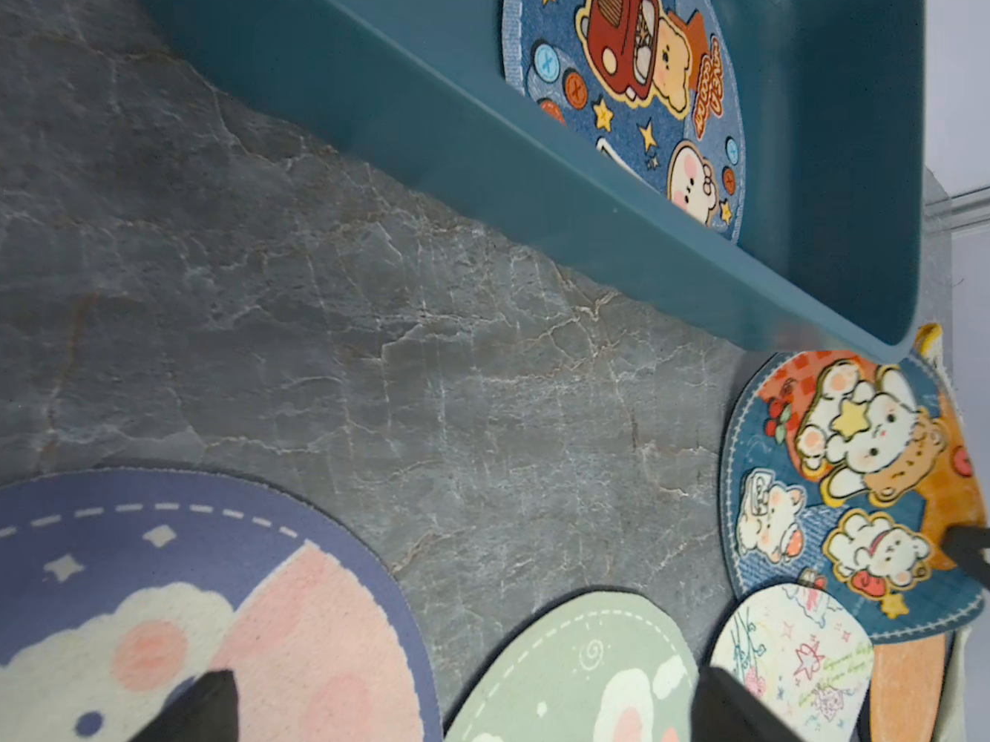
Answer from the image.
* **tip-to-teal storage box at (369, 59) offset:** left: 16 mm, up: 102 mm, forward: 56 mm
